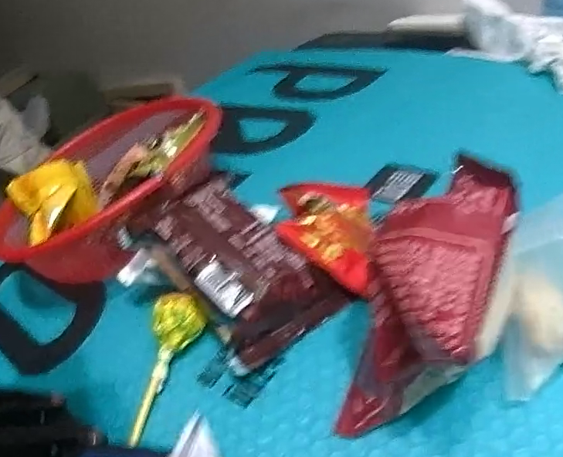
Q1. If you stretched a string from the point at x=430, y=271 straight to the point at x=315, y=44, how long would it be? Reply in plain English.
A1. From the point at x=430, y=271 to the point at x=315, y=44 it is 21.5 in.

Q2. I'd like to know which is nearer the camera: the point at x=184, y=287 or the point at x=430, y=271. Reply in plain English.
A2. Looking at the point at x=184, y=287 and the point at x=430, y=271, the camera sits closer to the point at x=430, y=271.

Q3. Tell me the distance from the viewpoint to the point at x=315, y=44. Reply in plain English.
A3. Along the camera's viewing axis, the point at x=315, y=44 is 24.1 in out.

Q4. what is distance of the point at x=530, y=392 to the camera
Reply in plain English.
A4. The z-distance from the camera to the point at x=530, y=392 is 6.0 in.

